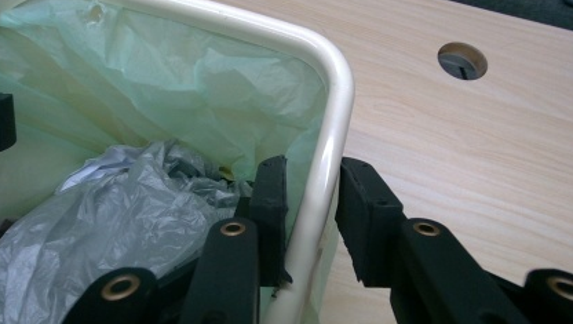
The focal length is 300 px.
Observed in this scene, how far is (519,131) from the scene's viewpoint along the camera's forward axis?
0.270 m

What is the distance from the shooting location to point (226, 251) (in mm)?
61

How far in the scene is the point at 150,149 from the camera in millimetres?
133

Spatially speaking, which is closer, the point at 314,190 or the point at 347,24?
the point at 314,190

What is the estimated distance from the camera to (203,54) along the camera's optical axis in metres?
0.111

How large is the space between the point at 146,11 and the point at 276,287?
10.3cm

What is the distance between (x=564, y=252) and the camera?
0.746ft

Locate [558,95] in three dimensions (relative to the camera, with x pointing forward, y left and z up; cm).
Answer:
(28.7, -26.3, 6.4)

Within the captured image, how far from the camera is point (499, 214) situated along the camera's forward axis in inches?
9.40

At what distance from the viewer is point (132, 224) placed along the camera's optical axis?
12.2 cm

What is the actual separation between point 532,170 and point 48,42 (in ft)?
1.111

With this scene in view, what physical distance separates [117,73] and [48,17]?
2.8 centimetres

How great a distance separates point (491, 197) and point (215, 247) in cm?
25.8

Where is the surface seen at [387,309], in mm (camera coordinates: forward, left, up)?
(210, -71, -104)

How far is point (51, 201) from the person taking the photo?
136 mm

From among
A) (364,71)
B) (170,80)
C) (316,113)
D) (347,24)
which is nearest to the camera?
(316,113)

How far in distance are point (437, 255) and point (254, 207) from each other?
42mm

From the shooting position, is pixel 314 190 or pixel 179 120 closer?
pixel 314 190

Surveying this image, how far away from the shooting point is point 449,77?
0.294 metres

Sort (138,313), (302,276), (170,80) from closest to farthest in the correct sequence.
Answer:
1. (138,313)
2. (302,276)
3. (170,80)

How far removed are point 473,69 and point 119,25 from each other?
324mm

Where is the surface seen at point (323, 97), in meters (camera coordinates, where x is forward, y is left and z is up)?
(0.096, -0.012, 0.021)

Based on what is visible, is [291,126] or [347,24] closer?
[291,126]
